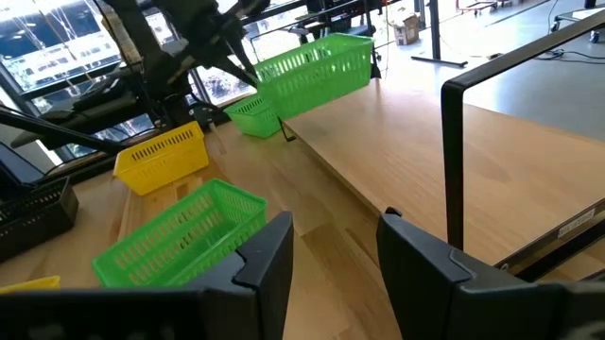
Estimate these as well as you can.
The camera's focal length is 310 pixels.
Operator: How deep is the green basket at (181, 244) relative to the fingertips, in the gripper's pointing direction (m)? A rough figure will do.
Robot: 0.20m
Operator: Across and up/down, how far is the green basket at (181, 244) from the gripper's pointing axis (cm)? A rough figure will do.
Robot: 16cm to the left / 15cm down
